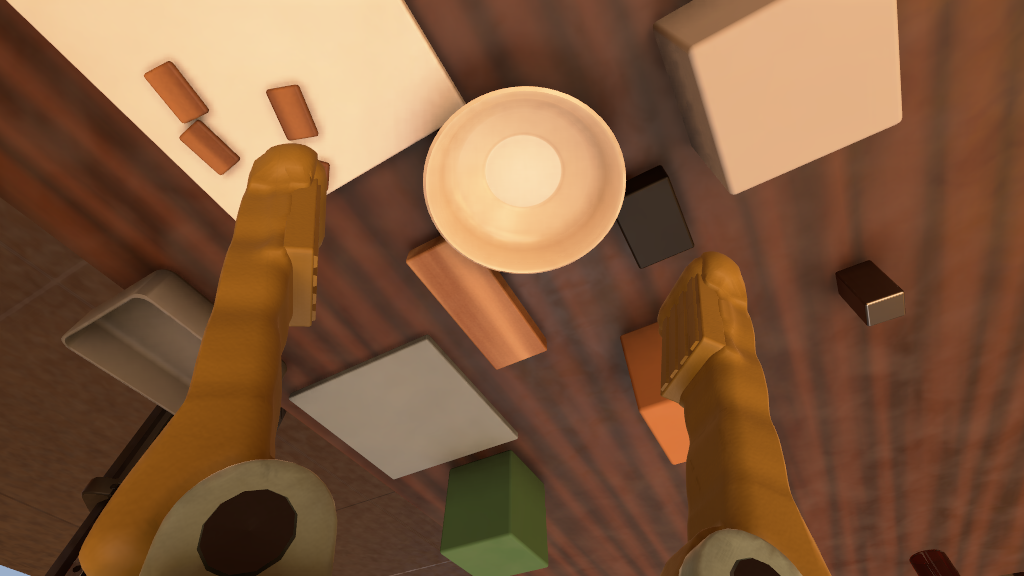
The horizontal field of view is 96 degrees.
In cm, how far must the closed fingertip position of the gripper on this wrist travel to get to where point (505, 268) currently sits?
17.7

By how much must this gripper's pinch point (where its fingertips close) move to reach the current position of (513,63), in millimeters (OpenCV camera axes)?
(1, -116, 132)

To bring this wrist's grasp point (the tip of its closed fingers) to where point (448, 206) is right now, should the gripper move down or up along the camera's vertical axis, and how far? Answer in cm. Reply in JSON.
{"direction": "up", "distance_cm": 3.9}

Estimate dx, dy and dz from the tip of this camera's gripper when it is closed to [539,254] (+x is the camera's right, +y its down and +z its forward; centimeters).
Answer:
(1.9, -1.0, 18.2)

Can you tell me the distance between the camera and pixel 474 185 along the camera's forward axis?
303 mm

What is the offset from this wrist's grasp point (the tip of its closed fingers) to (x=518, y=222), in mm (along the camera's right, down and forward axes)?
(5, -32, 184)

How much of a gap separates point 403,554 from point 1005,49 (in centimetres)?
278.1

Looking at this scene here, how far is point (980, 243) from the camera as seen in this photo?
34.0cm

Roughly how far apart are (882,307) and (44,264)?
1.87m

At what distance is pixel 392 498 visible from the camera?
6.855ft

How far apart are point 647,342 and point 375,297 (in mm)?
221

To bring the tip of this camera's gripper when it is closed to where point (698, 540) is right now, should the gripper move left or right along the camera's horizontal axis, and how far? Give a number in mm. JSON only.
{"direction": "right", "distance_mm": 30}

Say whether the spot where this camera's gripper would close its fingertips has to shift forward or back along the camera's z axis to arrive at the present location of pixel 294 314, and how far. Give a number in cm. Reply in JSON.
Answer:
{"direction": "back", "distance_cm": 3.4}

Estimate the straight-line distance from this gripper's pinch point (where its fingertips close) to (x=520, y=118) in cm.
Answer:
16.6

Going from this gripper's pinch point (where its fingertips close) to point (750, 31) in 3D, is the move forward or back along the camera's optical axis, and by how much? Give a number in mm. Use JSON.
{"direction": "forward", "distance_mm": 60}

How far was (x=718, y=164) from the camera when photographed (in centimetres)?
23.8

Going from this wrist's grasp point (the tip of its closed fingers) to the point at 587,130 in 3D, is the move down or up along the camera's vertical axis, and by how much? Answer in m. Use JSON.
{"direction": "up", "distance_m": 0.079}

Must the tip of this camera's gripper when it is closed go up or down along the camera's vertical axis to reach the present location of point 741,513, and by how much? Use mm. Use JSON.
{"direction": "down", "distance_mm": 49}

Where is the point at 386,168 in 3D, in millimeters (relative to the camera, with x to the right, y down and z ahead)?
(-82, -78, 307)

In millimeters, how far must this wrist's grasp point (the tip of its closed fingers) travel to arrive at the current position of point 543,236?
189
